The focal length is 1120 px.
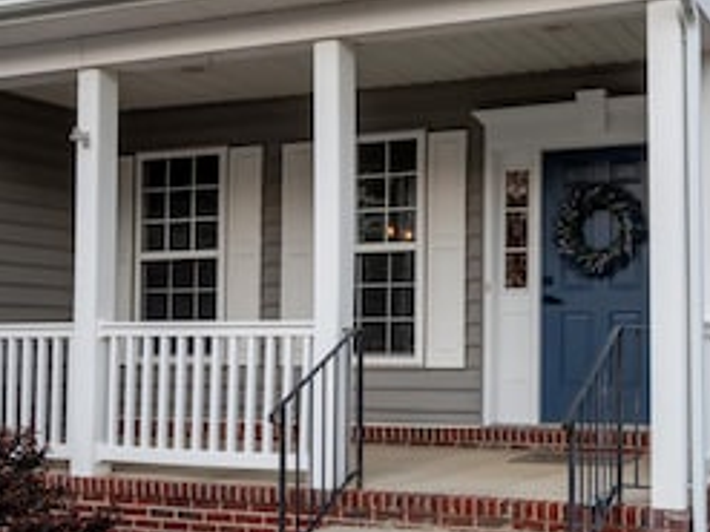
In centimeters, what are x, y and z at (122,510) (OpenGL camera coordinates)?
(-126, -135, -639)

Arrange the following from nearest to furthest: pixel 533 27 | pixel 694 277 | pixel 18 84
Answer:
pixel 694 277 → pixel 533 27 → pixel 18 84

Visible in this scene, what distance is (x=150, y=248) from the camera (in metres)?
8.91

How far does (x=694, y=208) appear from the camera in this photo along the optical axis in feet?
15.7

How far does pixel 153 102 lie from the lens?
28.0 ft

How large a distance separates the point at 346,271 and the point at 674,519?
82.7 inches

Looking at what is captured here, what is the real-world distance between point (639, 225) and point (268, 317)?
114 inches

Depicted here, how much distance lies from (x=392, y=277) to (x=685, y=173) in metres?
3.26

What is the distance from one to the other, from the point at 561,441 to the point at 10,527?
135 inches

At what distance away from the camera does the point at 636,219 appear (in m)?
6.96

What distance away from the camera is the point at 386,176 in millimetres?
7955

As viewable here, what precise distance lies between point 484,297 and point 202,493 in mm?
2340

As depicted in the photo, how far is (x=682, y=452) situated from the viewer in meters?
4.83

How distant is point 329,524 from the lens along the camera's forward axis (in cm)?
563

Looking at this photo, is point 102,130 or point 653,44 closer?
point 653,44

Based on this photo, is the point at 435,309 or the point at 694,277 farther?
the point at 435,309

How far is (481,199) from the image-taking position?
7.53 metres

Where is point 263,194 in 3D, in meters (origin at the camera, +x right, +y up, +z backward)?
(-0.65, 0.53, -8.40)

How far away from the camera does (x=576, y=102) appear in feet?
23.1

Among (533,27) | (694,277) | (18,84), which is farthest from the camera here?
(18,84)

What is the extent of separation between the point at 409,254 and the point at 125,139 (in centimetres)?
262

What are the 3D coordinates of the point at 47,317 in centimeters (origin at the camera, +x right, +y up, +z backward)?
(-233, -40, -901)

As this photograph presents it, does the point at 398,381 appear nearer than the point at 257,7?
No
